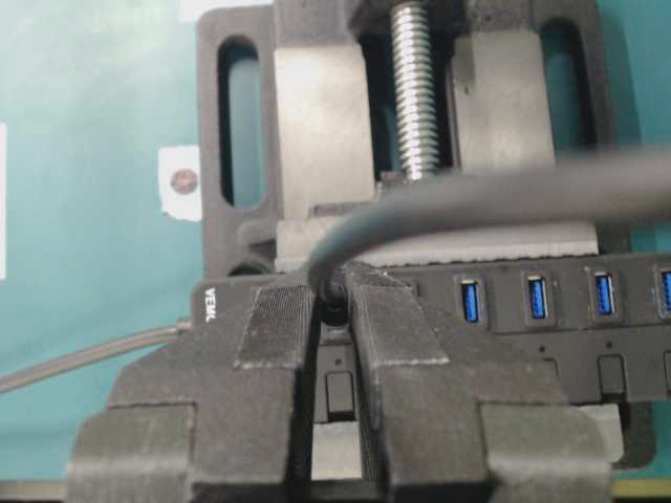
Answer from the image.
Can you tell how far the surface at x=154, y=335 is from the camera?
Roughly 21.6 cm.
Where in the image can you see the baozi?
Not in frame.
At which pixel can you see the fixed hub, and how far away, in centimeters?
x=541, y=313, 21.0 cm
